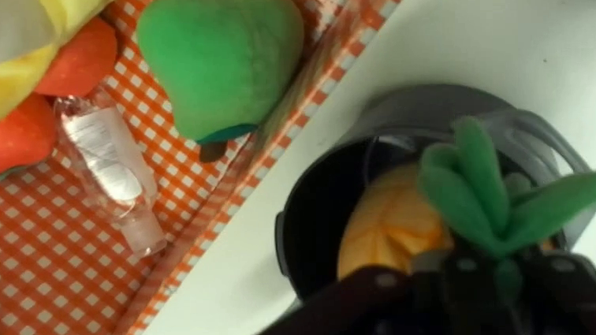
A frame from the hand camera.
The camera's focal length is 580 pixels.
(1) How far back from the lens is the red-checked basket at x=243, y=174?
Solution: 224 millimeters.
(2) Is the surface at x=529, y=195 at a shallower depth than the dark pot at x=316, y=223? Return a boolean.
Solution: True
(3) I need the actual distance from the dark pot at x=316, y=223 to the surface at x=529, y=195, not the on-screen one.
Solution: 123 millimeters.
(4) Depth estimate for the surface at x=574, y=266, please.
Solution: 121 millimeters.
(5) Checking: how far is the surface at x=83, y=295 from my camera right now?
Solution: 323 millimeters.
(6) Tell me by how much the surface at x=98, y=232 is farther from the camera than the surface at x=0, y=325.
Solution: 48 millimeters.
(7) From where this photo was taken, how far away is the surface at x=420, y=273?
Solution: 130 millimeters.
